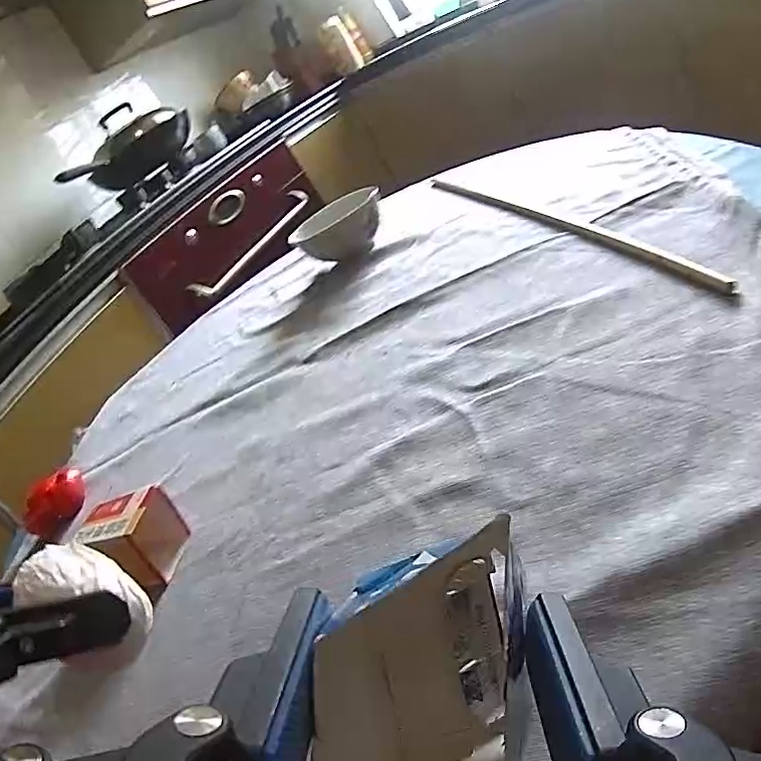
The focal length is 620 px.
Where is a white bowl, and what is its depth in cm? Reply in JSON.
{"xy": [340, 231], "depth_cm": 64.7}
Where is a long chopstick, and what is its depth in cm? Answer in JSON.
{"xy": [624, 244], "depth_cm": 41.1}
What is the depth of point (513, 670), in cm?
10.6
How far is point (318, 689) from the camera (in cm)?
10.2
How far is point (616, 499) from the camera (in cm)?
25.9
